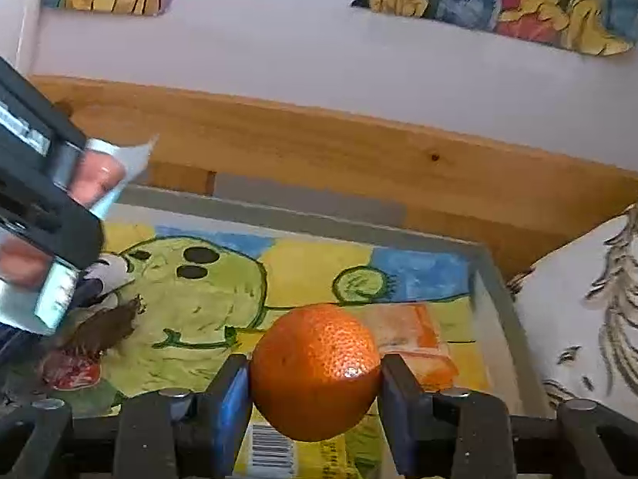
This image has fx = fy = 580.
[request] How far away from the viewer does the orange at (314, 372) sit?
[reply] 5.0 inches.
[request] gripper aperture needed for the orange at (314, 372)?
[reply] 1.2 inches.
